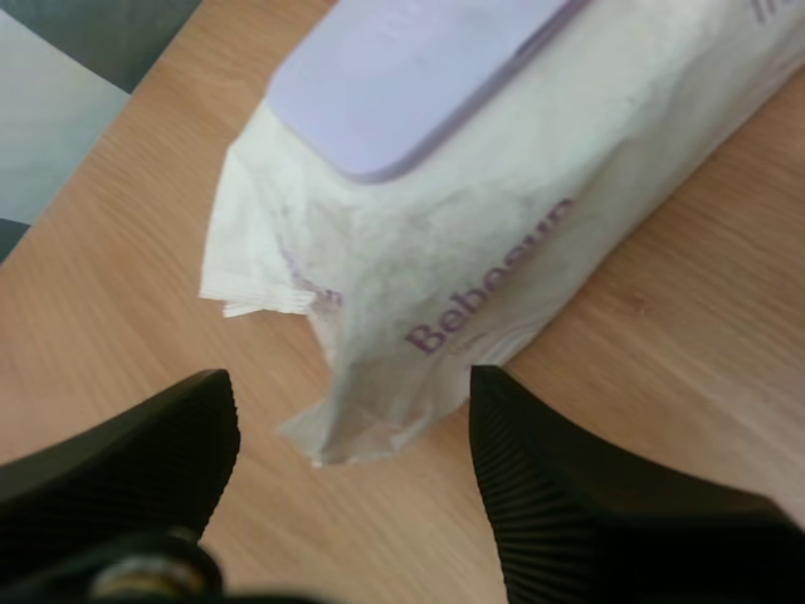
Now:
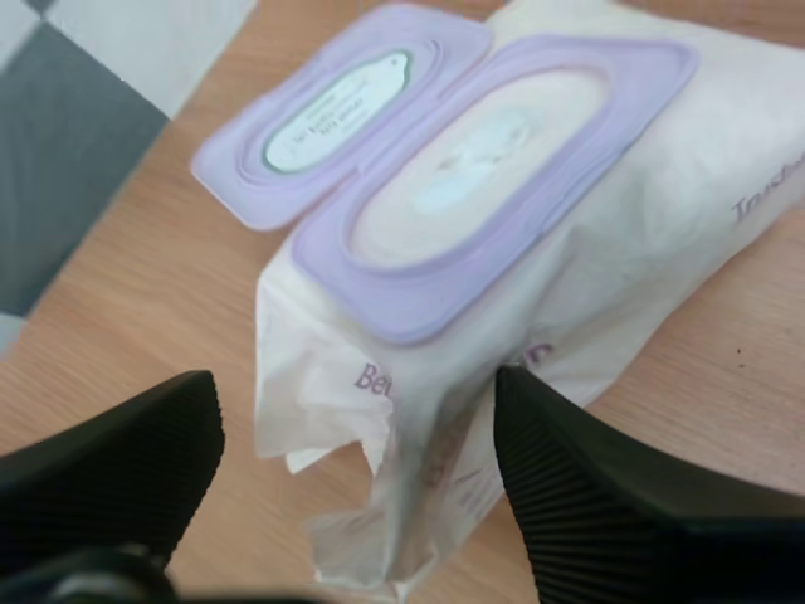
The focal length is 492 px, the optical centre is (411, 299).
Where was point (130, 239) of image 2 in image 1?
[221, 24]
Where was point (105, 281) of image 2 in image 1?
[196, 61]
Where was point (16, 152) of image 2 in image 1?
out of view
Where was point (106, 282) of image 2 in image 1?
[197, 63]
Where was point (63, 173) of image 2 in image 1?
out of view
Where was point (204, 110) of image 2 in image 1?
out of view
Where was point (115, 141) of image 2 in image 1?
out of view
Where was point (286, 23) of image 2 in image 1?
out of view
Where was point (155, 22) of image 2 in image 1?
out of view
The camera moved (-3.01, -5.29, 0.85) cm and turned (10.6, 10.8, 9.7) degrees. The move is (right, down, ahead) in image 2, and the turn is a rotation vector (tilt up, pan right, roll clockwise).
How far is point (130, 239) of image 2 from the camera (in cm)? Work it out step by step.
Match in image 1: (221, 24)
Lens distortion: small
Corrected for the turn = (221, 24) rotated by (-10.6, -10.8, -9.7) degrees = (87, 155)
Parallax in y = 155 − 239 = -84 px
Pixels from centre = 155 − 299 = -144 px
Depth = (focal length × move down − pixels from centre × move ahead) ÷ parallax = (492 × (-5.29) − (-144) × 0.85) ÷ (-84) = (-2602.68 − (-122.4)) ÷ (-84) = -2480.28 ÷ (-84) = 29.5 cm
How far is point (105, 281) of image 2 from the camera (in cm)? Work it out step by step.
Match in image 1: (196, 61)
Lens distortion: small
Corrected for the turn = (196, 61) rotated by (-10.6, -10.8, -9.7) degrees = (61, 193)
Parallax in y = 193 − 281 = -88 px
Pixels from centre = 193 − 299 = -106 px
Depth = (focal length × move down − pixels from centre × move ahead) ÷ parallax = (492 × (-5.29) − (-106) × 0.85) ÷ (-88) = (-2602.68 − (-90.1)) ÷ (-88) = -2512.58 ÷ (-88) = 28.6 cm
